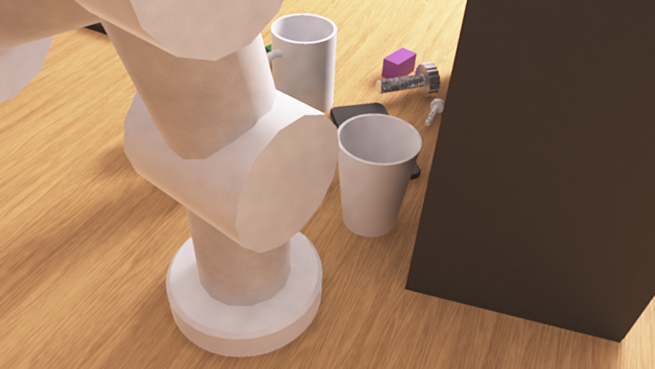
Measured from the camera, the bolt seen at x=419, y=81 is 768mm away.
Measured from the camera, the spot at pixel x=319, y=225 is 588mm away.
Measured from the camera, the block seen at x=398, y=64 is 797mm away.
